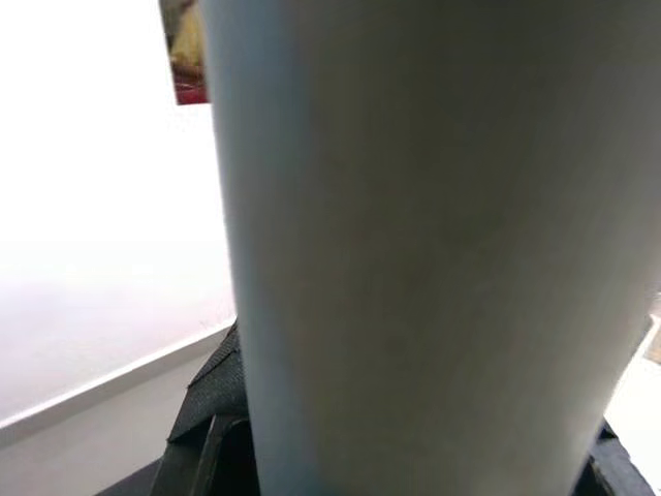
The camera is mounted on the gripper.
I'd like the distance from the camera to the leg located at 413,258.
The leg located at 413,258 sits 5.5 cm from the camera.
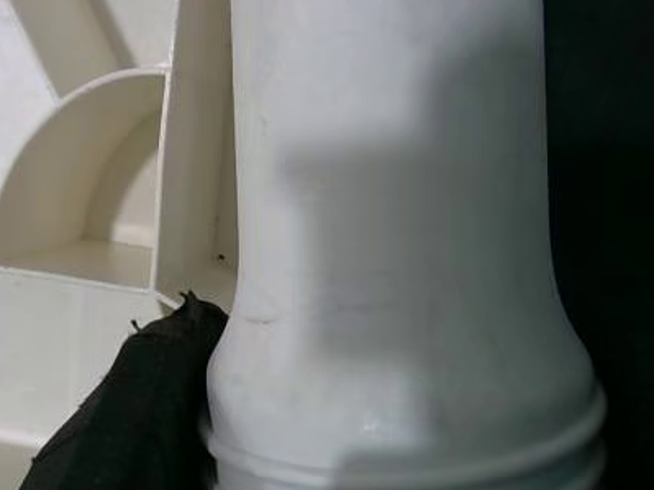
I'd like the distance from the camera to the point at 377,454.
The point at 377,454 sits 6.5 cm from the camera.
